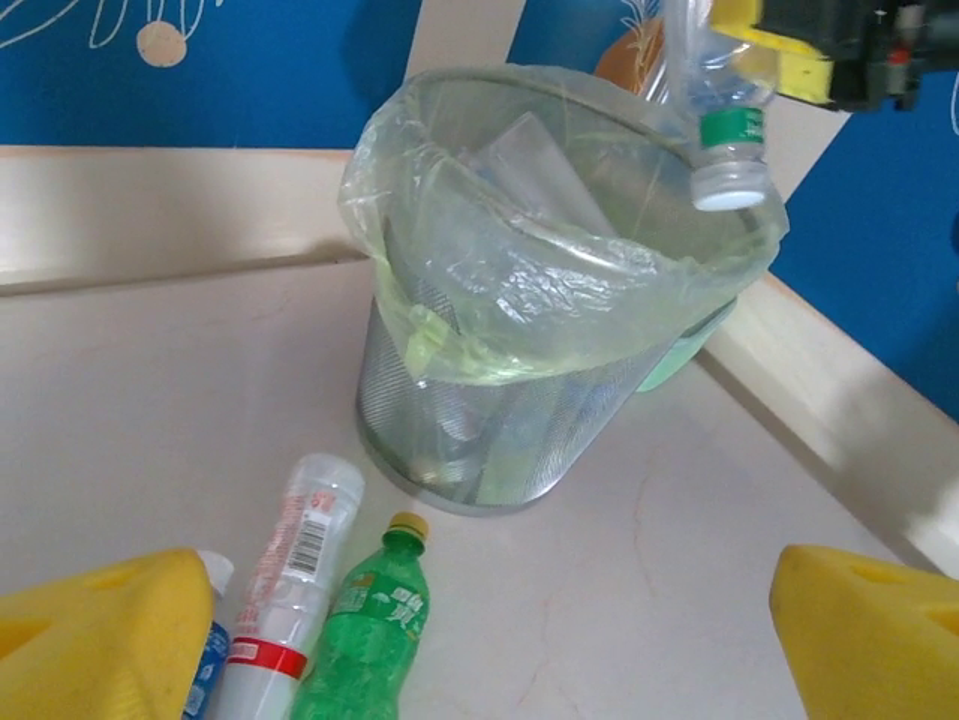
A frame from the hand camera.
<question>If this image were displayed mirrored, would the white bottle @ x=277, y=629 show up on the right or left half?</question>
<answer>Right.</answer>
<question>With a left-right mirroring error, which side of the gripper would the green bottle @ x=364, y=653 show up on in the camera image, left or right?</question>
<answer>Right.</answer>
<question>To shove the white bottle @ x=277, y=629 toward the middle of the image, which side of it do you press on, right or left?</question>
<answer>Left.</answer>
